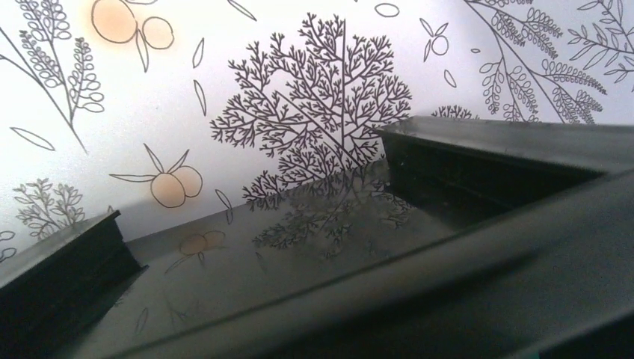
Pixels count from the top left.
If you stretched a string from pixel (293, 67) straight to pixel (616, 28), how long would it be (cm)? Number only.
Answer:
11.1
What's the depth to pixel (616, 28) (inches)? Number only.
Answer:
4.3
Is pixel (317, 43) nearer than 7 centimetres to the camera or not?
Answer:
no
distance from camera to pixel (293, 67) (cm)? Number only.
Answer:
9.4
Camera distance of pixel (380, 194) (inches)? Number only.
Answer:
3.1
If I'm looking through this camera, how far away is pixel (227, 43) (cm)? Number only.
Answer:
8.9
